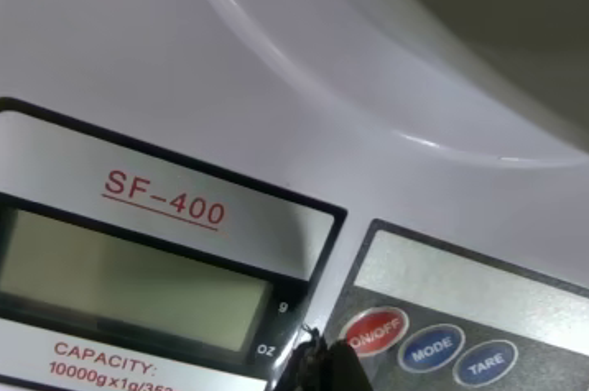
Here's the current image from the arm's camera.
After turning this image 90 degrees to the left, is the display in the top or bottom half? -> bottom
Using clock directions with 12 straight ahead, is the display nearer 3 o'clock or 9 o'clock for someone behind the camera facing the same way? -> 9 o'clock
